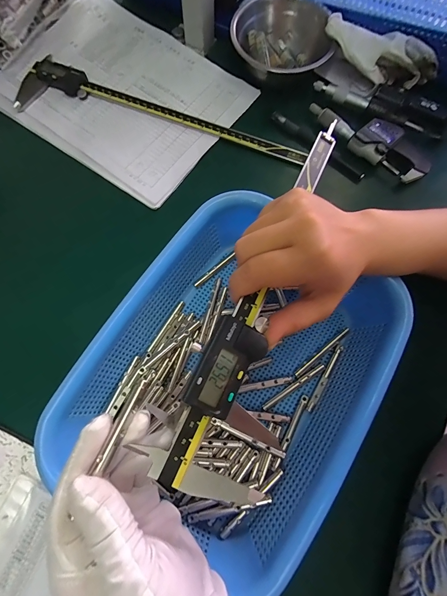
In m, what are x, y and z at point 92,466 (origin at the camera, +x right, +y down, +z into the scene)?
(-0.069, 0.089, 0.157)

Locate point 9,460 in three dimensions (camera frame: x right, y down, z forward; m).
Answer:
(-0.200, 0.152, 0.279)

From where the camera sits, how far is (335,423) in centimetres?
24.7

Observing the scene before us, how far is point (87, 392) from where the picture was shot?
9.85 inches

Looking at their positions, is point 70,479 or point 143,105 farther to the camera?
point 143,105

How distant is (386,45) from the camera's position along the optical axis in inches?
13.67

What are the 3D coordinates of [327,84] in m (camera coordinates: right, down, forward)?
(0.130, -0.266, 0.372)

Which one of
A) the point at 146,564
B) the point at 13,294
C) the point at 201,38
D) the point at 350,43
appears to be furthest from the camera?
the point at 13,294

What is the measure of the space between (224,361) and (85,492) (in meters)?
0.095

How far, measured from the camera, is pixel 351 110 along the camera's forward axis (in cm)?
37.4

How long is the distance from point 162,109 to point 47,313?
0.340m

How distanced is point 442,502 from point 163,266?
28.2 centimetres

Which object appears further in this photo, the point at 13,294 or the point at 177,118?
the point at 13,294

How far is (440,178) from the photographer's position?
1.244 ft

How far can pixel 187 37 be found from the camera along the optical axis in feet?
1.282

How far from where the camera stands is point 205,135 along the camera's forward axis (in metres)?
0.371

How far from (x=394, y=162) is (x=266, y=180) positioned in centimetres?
15.3

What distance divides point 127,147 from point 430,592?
0.496 meters

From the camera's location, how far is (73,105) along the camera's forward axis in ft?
1.248

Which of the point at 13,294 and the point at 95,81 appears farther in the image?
the point at 13,294

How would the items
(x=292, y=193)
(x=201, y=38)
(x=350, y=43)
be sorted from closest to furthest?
(x=292, y=193) → (x=350, y=43) → (x=201, y=38)

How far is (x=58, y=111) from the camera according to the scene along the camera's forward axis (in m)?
0.378
